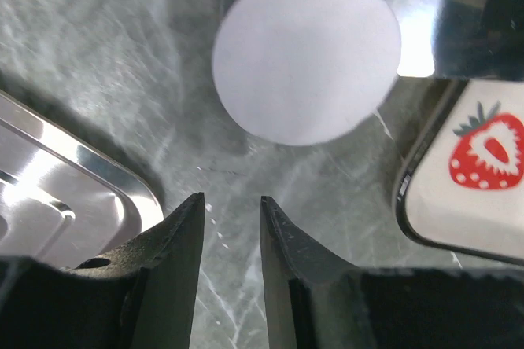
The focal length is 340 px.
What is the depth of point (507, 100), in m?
0.178
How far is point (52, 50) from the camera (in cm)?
13.8
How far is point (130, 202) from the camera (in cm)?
17.2
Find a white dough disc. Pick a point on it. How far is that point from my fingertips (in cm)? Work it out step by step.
Where the fingertips would meet: pixel (232, 202), depth ≈ 14.9 cm
White dough disc: pixel (306, 52), depth ≈ 13.8 cm
Forward = object depth - fingertip depth = 13.8 - 14.9 = -1.1 cm
Right of the fingertips ≈ 3.1 cm
Down from the fingertips ≈ -6.2 cm
Straight-line distance = √(forward² + right² + down²) = √((-1.1)² + 3.1² + (-6.2)²) = 7.0 cm
